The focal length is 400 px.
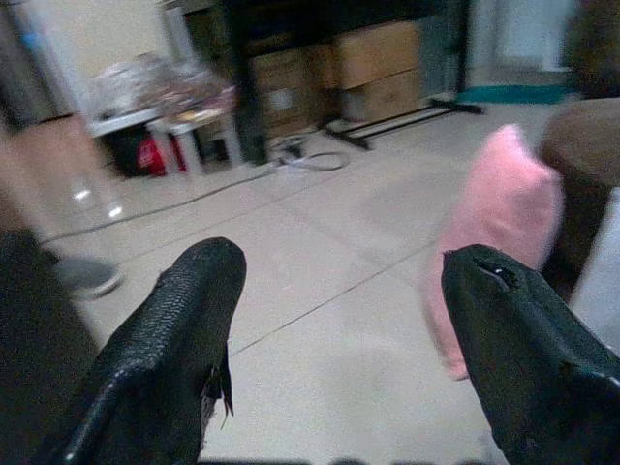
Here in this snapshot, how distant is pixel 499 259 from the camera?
0.273 ft

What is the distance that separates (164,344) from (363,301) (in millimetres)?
830

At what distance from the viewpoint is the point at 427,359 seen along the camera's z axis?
724 mm

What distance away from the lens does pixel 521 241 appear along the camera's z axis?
1.819 ft

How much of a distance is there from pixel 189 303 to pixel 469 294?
0.191 ft

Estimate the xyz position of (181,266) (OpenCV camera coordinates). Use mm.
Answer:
(-28, 7, 83)

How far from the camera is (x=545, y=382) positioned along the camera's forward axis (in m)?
0.06

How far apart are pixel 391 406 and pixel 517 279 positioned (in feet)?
2.14

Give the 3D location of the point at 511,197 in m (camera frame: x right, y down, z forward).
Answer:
(0.268, -0.048, 0.542)

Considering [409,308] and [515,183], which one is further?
[409,308]

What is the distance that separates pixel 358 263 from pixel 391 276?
0.09m

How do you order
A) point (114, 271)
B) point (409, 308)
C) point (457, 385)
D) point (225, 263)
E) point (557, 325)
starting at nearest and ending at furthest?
point (557, 325)
point (225, 263)
point (457, 385)
point (409, 308)
point (114, 271)

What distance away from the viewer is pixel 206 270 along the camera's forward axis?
77 millimetres

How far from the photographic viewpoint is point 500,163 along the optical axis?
0.58 metres

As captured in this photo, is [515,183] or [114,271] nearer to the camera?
[515,183]

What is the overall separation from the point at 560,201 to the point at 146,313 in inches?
22.56

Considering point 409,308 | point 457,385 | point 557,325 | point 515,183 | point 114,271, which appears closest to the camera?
point 557,325

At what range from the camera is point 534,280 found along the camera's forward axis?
0.243 ft

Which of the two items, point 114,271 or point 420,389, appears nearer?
point 420,389

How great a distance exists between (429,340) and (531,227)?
31.7cm

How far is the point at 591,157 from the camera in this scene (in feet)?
1.70

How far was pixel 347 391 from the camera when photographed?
2.260 ft

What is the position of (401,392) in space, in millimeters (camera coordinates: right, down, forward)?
(146, 275, 675)
